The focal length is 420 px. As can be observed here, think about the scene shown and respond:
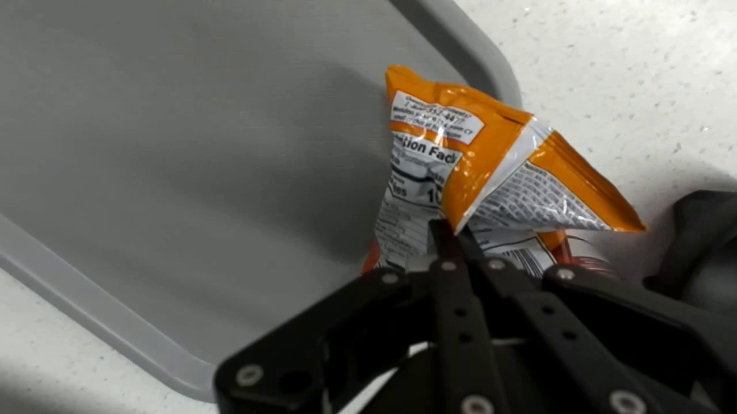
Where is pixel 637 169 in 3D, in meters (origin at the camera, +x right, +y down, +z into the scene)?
(0.150, -0.019, 0.237)

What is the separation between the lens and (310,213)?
259mm

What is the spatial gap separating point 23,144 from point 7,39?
0.200 feet

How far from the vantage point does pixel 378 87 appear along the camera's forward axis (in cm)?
23.1

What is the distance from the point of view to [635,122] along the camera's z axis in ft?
0.752

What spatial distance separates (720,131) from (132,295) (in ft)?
1.225

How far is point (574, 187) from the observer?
0.512 feet

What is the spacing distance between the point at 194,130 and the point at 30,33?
0.103 metres

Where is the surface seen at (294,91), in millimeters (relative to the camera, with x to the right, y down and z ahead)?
(-44, -62, 235)

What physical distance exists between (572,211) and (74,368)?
36.2 cm

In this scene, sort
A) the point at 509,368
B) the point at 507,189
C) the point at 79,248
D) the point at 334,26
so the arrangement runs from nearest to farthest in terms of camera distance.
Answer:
the point at 509,368
the point at 507,189
the point at 334,26
the point at 79,248

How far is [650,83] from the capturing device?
0.729 ft

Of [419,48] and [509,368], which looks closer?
[509,368]

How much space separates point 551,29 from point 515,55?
2.1 centimetres

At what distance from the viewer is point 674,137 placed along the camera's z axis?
23.0 cm

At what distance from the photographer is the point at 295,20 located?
0.732 feet

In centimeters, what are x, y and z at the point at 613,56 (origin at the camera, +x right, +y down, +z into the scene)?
(12.6, -7.6, 21.9)

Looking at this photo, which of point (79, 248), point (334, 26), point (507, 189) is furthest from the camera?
point (79, 248)

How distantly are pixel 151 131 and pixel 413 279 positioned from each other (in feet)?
0.662

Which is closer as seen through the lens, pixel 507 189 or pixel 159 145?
pixel 507 189

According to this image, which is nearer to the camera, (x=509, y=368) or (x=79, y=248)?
(x=509, y=368)

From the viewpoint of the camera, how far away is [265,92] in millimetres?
237

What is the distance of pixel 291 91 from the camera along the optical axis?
235mm
